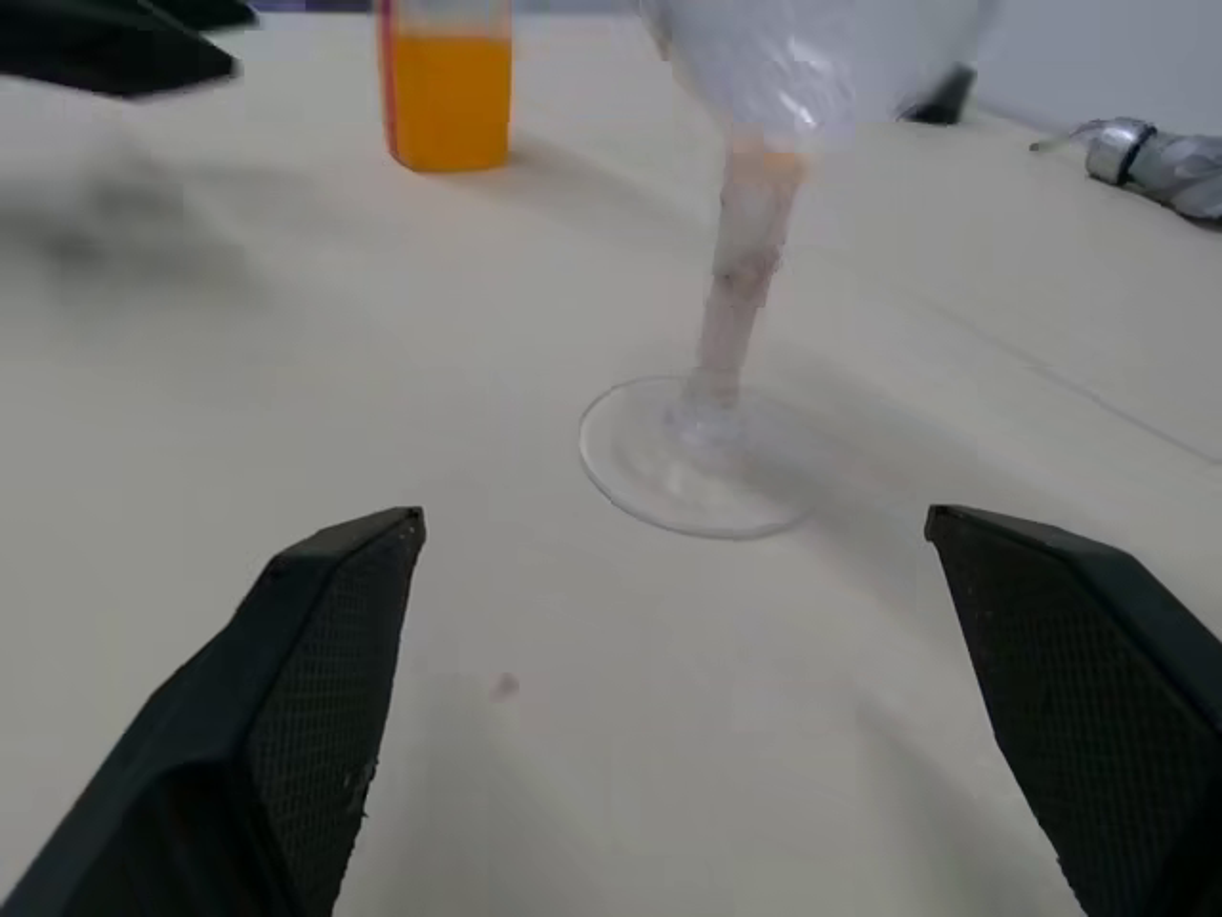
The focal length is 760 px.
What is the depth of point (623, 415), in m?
0.221
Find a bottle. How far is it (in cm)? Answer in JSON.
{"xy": [447, 48], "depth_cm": 33.4}
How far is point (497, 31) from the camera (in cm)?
34.4
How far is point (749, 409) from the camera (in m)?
0.230
